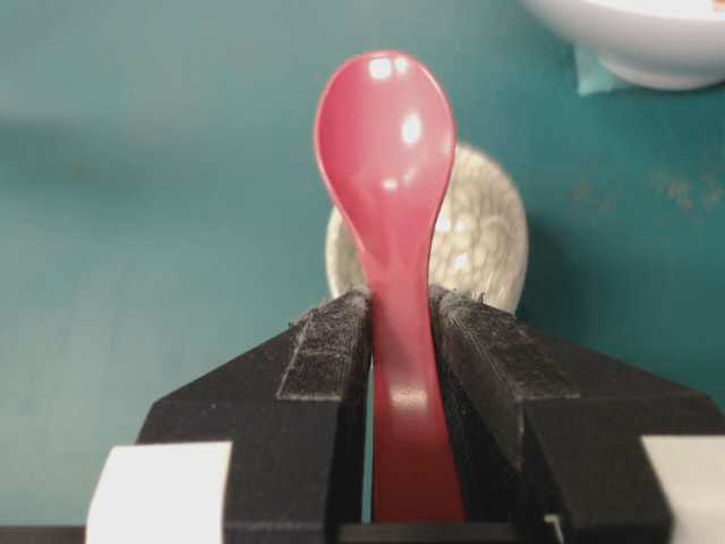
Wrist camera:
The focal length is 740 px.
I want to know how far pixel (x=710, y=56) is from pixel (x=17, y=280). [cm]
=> Straight line: 25.8 cm.
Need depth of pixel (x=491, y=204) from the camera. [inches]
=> Approximately 9.3 in.
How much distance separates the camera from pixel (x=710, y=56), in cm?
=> Depth: 21.8 cm.
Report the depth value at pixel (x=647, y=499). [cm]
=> Its depth is about 7.3 cm.
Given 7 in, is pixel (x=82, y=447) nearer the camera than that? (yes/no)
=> No
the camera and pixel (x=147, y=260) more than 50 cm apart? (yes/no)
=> No
